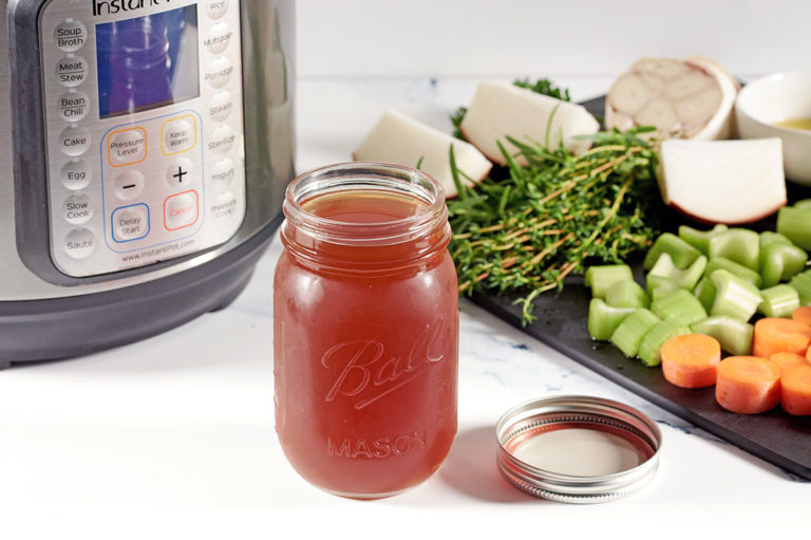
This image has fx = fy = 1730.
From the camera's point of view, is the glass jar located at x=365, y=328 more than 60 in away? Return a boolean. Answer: False
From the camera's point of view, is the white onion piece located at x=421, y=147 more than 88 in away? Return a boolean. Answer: False
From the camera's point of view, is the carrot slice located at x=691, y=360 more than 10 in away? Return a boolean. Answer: True
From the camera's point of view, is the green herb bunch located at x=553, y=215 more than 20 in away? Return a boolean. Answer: True
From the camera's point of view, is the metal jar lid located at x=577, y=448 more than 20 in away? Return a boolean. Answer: True
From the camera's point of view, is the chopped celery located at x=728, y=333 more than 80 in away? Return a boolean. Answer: False
